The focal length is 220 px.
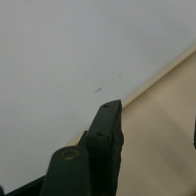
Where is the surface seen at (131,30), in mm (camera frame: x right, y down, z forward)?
(25, -51, 164)

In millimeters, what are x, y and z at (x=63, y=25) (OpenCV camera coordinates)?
(-25, -55, 176)

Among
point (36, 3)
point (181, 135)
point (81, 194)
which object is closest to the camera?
point (81, 194)

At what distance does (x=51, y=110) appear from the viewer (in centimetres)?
16.7

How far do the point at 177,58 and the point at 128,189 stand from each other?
0.316 feet

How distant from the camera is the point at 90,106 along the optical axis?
16.1cm

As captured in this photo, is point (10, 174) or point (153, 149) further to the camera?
point (10, 174)

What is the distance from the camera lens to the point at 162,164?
140 mm

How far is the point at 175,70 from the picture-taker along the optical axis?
0.492 feet

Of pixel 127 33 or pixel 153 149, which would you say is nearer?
pixel 153 149

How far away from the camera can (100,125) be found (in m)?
0.082

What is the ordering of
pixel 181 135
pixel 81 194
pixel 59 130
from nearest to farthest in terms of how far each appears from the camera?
pixel 81 194
pixel 181 135
pixel 59 130

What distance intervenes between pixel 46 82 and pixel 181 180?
117 millimetres

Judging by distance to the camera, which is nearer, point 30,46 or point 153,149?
point 153,149

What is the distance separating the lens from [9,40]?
18.4 centimetres

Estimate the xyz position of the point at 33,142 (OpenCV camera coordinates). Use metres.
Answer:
(-0.044, 0.032, 0.166)

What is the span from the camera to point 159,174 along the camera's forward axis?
0.456 feet

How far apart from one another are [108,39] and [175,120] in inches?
3.04

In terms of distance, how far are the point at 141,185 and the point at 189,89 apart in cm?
7.2

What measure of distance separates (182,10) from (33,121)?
0.446 feet

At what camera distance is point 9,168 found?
0.167 m

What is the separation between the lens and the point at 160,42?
157mm

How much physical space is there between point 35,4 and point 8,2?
0.022 metres
